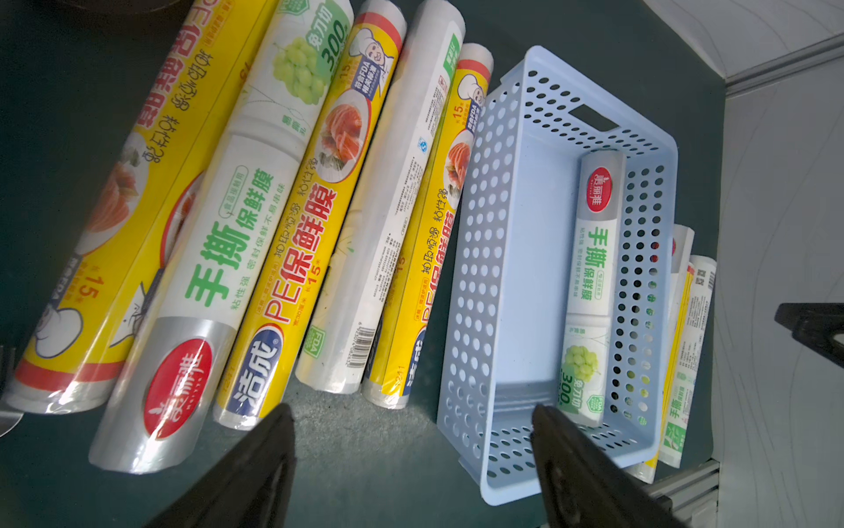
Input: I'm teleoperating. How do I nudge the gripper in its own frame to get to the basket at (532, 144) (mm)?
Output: 135 mm to the right, then 41 mm up, then 305 mm forward
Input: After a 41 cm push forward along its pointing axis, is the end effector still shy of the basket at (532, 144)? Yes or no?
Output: no
